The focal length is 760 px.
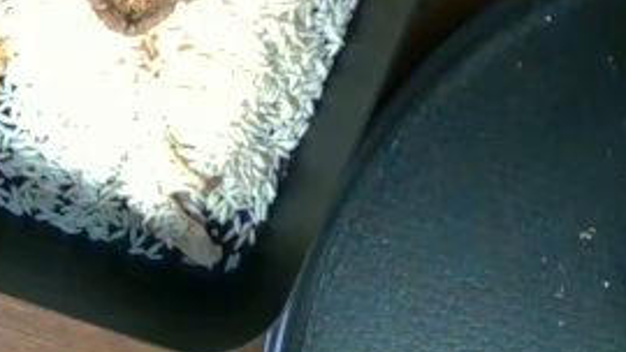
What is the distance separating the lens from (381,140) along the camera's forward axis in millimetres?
249

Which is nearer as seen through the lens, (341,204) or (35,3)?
(35,3)

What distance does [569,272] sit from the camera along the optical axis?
10.78 inches

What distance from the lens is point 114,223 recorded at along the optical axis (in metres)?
0.250

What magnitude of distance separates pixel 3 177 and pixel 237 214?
75 mm

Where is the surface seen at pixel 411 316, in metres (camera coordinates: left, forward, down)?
(-0.035, 0.270, 0.050)

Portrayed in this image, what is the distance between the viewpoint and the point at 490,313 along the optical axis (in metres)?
0.274

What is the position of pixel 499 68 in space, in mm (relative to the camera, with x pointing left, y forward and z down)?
(-64, 253, -37)

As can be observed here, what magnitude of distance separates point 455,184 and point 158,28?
112 millimetres

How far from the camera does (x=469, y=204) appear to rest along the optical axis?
0.264 m

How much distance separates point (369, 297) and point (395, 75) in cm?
7.8

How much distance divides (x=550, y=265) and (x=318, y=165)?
0.323 ft

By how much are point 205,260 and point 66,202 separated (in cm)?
4.8

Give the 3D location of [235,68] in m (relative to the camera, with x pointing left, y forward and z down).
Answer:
(0.025, 0.239, -0.034)

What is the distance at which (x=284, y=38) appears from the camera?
24.0cm

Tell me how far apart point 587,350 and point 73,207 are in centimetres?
19.2

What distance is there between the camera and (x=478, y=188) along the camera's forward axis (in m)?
0.263

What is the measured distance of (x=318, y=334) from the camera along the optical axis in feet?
0.878

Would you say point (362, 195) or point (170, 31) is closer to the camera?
point (170, 31)

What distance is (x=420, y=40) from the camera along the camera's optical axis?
0.251m

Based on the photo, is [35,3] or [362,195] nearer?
[35,3]
